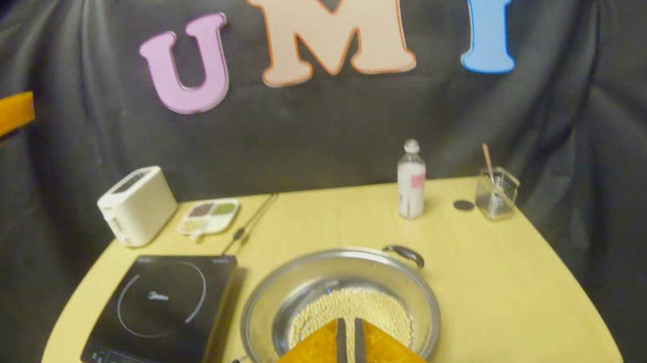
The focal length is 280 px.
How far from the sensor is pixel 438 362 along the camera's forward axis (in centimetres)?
27.4

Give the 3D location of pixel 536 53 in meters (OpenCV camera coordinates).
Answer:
(0.544, -0.409, 0.490)

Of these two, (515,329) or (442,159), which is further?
(442,159)

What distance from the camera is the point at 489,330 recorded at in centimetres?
29.6

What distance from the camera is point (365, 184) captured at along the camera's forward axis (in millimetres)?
774

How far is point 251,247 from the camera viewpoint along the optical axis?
1.966 ft

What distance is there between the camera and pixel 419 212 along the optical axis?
600mm

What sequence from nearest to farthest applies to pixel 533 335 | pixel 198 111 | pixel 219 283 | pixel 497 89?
pixel 533 335, pixel 219 283, pixel 497 89, pixel 198 111

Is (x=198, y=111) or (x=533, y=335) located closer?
(x=533, y=335)

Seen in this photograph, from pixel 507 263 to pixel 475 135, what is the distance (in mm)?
404

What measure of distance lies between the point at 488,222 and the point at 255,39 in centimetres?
73.5

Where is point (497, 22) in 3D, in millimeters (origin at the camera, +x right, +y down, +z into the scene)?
(414, -470, 475)

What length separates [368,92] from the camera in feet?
2.069

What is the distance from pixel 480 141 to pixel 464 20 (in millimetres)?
378

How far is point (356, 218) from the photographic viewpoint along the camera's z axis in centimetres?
64.4

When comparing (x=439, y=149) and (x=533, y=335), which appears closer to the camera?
(x=533, y=335)

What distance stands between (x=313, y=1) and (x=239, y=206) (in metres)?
0.653

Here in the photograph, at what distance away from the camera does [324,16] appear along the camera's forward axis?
20.88 inches

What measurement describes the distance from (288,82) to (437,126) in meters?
0.396

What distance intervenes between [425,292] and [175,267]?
46.5cm

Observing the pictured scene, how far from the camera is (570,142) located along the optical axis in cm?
58.1

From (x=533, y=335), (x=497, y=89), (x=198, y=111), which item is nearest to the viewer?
(x=533, y=335)

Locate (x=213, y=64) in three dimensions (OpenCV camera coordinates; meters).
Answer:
(-0.285, -0.343, 0.606)
